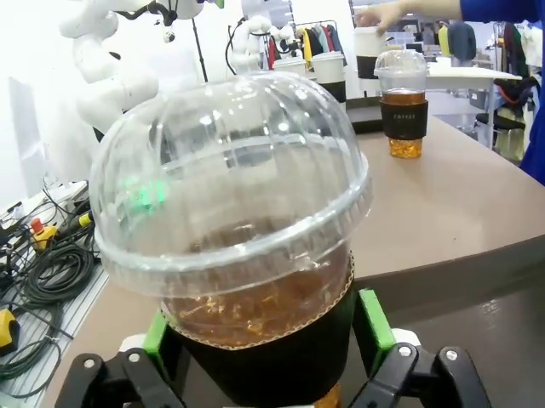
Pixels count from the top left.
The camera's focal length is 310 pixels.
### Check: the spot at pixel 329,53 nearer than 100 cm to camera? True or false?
true

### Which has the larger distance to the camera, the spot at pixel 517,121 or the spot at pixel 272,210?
the spot at pixel 517,121

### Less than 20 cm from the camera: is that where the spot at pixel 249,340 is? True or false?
true

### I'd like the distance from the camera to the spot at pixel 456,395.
approximately 6.7 cm

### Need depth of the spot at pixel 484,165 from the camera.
approximately 41.3 cm

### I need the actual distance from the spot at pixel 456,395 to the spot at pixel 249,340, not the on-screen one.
approximately 6.4 cm

